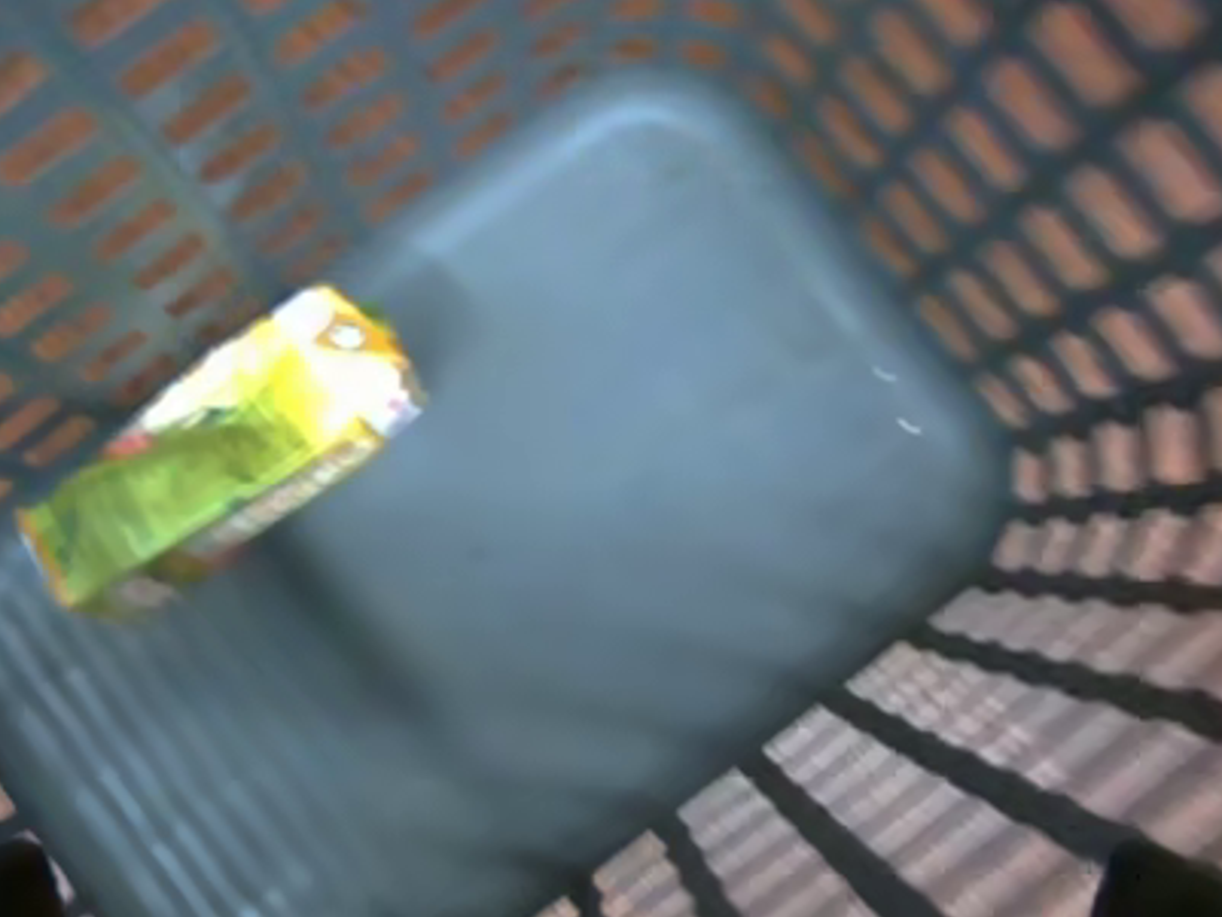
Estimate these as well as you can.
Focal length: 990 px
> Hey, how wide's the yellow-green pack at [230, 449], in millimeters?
~58 mm.
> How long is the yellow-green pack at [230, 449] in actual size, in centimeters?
~13.1 cm.
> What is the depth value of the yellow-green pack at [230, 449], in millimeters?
~313 mm.
